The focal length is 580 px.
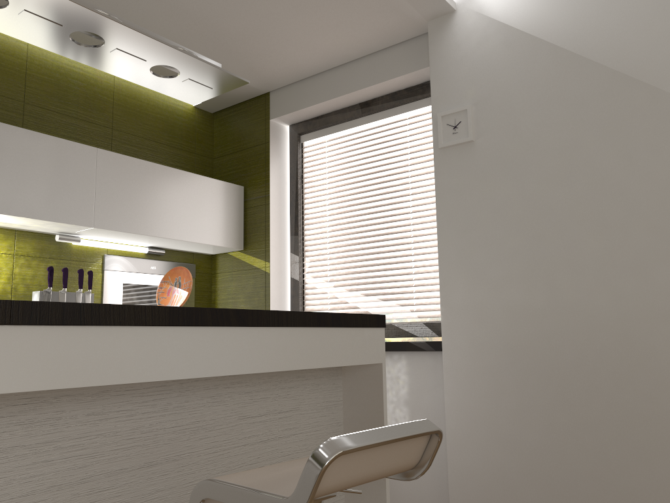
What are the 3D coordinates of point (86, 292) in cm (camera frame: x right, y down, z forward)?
(-134, 22, 313)

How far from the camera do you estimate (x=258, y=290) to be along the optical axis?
374cm

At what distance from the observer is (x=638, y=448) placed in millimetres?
2233

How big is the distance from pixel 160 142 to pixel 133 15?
101 centimetres

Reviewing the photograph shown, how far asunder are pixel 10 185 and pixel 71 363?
5.69 ft

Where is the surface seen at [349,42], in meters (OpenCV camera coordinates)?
(0.08, -1.16, 3.23)

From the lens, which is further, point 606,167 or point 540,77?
point 540,77

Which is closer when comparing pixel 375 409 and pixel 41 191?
pixel 375 409

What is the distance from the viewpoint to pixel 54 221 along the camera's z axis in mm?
2851

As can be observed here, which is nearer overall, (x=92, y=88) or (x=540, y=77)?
(x=540, y=77)

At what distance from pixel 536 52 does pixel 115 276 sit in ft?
8.47

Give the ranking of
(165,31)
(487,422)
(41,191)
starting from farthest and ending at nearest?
1. (165,31)
2. (41,191)
3. (487,422)

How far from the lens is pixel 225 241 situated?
3.72 meters

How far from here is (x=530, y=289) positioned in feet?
8.37

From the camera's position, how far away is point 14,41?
10.2ft

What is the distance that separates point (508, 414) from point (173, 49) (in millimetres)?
1997

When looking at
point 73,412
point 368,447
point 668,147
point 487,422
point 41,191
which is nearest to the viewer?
point 368,447

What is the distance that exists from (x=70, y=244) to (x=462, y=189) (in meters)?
2.16

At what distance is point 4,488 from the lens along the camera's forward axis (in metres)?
1.38

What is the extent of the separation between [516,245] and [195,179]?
1982 millimetres

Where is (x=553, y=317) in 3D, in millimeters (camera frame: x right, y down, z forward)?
(932, 284, 2479)

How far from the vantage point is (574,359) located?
2409mm

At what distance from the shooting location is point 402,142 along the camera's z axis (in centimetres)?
341
